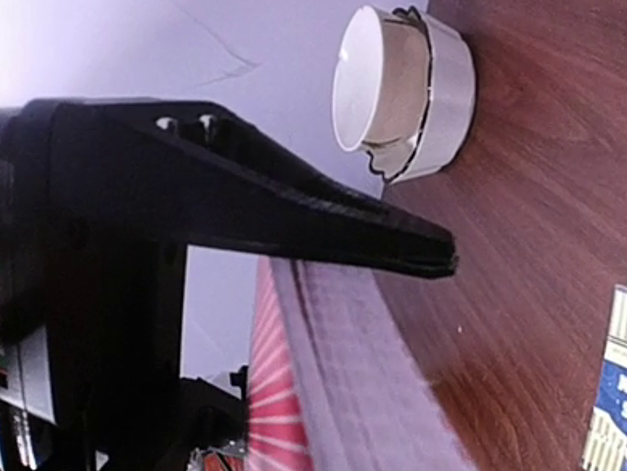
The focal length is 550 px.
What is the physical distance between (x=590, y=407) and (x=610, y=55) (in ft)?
0.602

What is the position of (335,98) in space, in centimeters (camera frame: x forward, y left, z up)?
(46.3, -1.8, 11.8)

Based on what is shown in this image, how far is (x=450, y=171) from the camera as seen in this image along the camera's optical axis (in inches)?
16.30

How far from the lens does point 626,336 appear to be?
207 mm

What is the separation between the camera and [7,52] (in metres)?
0.466

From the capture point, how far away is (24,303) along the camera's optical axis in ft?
0.333

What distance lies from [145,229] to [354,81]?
0.348 m

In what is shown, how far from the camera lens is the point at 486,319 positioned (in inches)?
13.96

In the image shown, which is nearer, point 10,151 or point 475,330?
point 10,151

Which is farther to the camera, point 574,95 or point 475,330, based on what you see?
point 475,330

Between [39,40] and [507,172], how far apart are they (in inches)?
17.48

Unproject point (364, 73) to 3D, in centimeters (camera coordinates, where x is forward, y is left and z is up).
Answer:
(39.9, -3.8, 12.2)

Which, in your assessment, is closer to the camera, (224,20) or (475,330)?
(475,330)

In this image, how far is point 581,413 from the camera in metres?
0.255

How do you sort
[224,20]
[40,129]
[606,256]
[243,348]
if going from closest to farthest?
[40,129], [606,256], [224,20], [243,348]

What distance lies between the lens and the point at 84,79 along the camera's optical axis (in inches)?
19.63

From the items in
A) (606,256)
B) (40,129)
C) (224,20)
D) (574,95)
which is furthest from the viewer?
(224,20)

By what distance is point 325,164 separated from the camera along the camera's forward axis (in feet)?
1.935

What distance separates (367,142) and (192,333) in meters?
0.398

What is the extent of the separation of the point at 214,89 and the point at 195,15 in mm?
79

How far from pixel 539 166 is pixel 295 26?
30.1 centimetres

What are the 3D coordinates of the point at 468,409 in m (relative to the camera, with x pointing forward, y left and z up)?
(0.369, -0.111, -0.126)

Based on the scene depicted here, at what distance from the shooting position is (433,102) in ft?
1.175
